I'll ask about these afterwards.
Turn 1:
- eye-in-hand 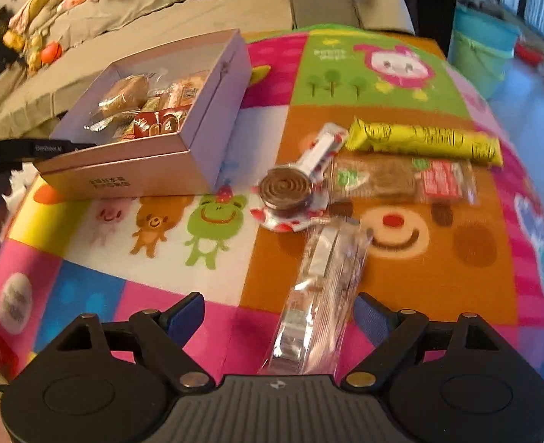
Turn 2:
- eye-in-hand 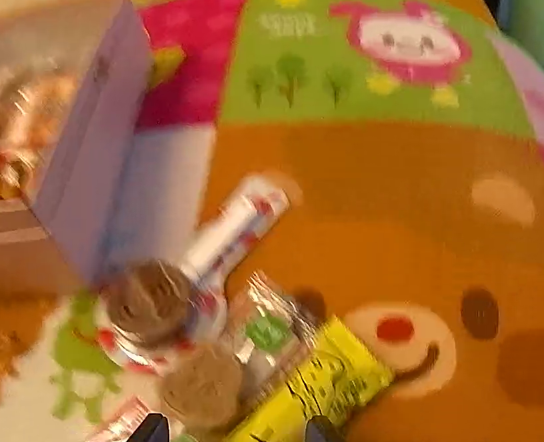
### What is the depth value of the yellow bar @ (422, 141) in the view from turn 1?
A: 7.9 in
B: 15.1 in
A

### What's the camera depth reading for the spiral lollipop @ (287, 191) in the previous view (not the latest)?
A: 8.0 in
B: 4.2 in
A

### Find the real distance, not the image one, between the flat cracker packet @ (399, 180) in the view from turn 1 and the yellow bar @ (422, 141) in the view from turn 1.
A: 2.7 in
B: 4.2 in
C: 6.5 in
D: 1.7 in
D

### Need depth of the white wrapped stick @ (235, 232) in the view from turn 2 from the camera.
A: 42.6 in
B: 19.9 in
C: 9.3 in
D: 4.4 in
C

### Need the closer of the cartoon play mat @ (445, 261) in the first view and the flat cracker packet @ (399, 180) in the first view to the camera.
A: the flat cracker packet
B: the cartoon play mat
B

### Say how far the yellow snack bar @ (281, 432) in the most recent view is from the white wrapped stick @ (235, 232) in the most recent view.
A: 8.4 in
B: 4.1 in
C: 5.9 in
B

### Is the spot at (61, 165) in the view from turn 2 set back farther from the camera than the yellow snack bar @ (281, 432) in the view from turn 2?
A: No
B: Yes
B

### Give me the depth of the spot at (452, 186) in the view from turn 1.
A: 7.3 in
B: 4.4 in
A

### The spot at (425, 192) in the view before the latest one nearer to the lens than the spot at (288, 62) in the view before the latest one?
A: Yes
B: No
A

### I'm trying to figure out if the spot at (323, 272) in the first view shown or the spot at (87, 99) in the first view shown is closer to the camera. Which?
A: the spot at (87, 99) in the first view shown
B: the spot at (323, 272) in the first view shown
B

